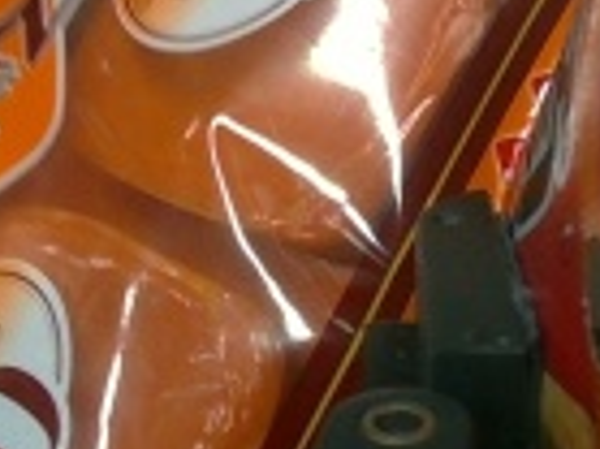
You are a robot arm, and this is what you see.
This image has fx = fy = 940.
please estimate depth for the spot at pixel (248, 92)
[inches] 4.4 in.
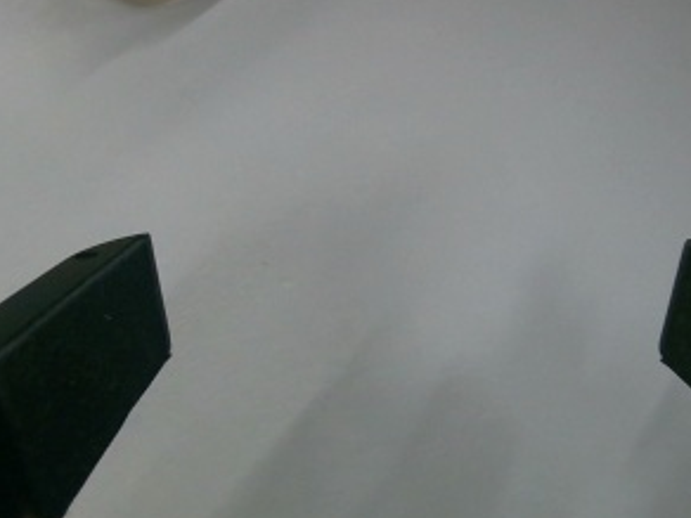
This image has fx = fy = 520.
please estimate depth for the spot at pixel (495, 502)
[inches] 4.6 in.
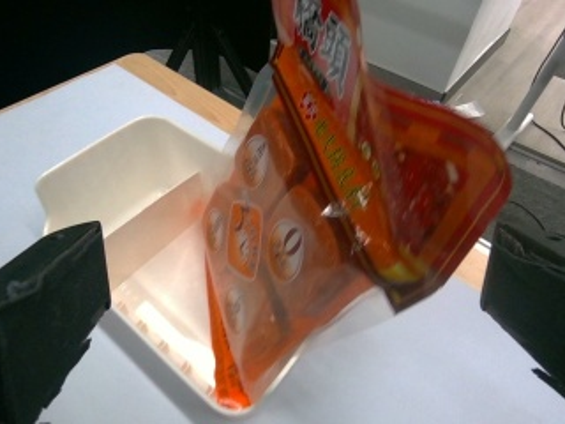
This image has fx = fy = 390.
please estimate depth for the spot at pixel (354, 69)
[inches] 7.0 in.
